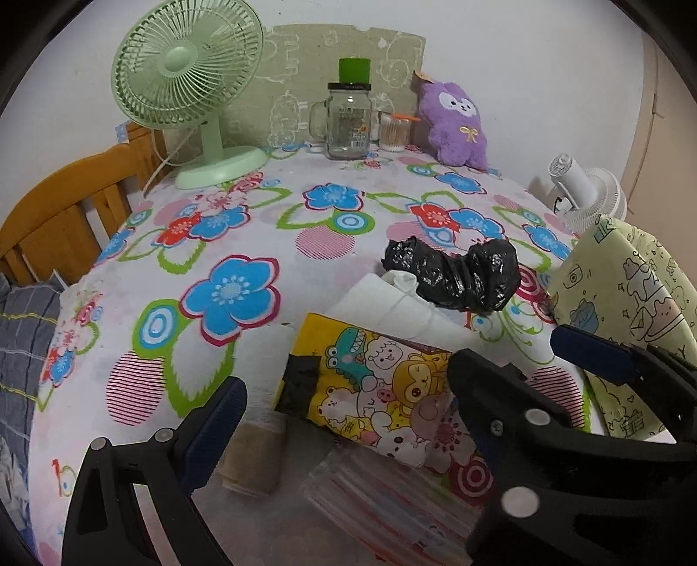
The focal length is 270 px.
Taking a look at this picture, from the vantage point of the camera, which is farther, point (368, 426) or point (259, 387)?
point (259, 387)

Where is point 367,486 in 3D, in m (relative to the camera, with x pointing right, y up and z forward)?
(0.007, -0.076, 0.093)

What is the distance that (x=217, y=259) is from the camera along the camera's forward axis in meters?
0.219

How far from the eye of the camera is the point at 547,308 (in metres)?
0.195

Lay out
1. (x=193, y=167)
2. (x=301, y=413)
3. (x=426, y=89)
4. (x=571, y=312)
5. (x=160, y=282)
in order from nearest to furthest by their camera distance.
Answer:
1. (x=301, y=413)
2. (x=571, y=312)
3. (x=160, y=282)
4. (x=193, y=167)
5. (x=426, y=89)

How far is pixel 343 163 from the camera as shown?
15.71 inches

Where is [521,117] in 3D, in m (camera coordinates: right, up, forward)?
(0.467, 0.515, 0.490)

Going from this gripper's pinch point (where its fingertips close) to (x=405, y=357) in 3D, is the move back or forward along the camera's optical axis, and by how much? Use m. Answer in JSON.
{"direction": "back", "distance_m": 0.024}

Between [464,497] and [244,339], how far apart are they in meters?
0.160

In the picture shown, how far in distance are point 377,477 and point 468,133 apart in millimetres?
551

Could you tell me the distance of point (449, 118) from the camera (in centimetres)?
40.1

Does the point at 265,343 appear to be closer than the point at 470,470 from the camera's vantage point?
No

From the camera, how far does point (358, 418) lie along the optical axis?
0.103 meters

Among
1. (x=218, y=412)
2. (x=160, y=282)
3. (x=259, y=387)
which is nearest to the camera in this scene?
(x=218, y=412)

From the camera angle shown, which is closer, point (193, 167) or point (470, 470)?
point (470, 470)

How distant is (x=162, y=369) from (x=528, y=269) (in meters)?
0.329

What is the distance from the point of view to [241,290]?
0.636 ft

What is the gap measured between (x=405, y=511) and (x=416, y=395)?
0.172 ft

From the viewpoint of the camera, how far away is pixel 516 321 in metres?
0.184

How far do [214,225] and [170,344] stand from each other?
0.512ft

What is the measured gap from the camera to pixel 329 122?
36.2cm

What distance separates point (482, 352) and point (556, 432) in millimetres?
128

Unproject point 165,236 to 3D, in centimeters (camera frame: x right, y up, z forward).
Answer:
(-21.4, 7.8, 24.9)

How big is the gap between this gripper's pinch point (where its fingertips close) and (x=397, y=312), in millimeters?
45

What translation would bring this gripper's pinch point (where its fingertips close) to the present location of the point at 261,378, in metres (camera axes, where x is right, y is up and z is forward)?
(-0.051, -0.008, 0.013)

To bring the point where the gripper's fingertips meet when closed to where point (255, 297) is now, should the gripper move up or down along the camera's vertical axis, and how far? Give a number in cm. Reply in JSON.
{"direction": "up", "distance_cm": 4.0}

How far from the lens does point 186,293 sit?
0.621 feet
